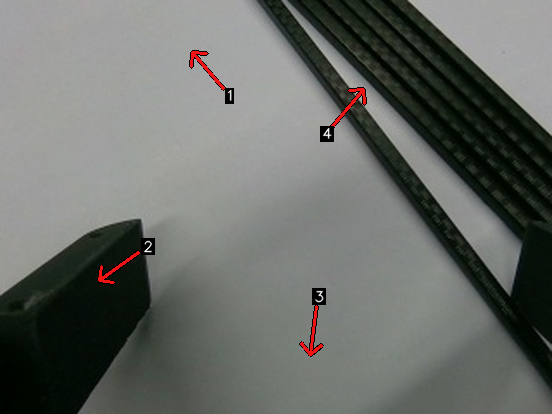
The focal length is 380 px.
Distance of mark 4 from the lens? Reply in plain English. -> Looking through the camera, mark 4 is about 123 mm away.
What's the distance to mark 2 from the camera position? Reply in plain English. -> The camera is separated from mark 2 by 71 mm.
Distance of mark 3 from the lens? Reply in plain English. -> Measured from the camera, mark 3 is 96 mm away.
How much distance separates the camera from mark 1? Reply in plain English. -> Mark 1 has a depth from the camera of 133 mm.
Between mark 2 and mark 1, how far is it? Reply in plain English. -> The distance separating mark 1 and mark 2 is roughly 93 mm.
